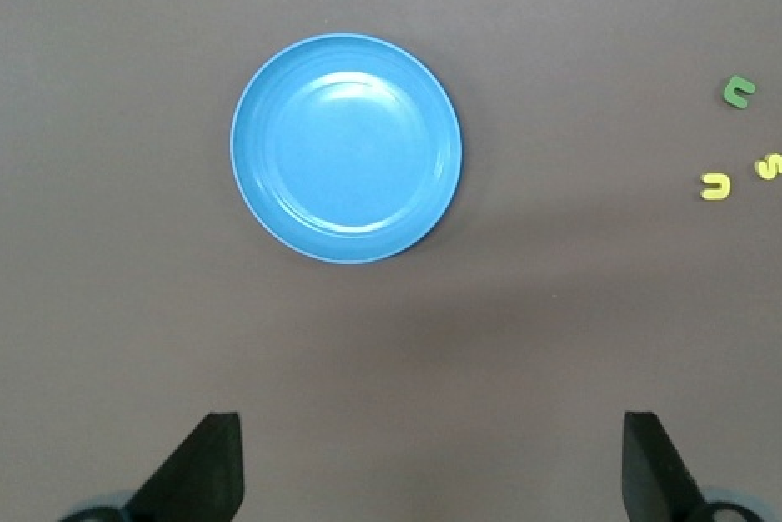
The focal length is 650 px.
Q: lateral offset of the blue plate at (x=345, y=145) from the gripper fingers?
A: left 10.4 cm B: right 10.4 cm
A: A
Q: Measure how far the blue plate at (x=345, y=145) sits above or below the gripper's centerline in the wrist view.
A: up 5.8 cm B: down 5.8 cm
A: A
Q: What is the depth gap between the gripper fingertips and the blue plate at (x=345, y=145), along the approach direction only?
A: 20.2 cm B: 41.2 cm
A: B
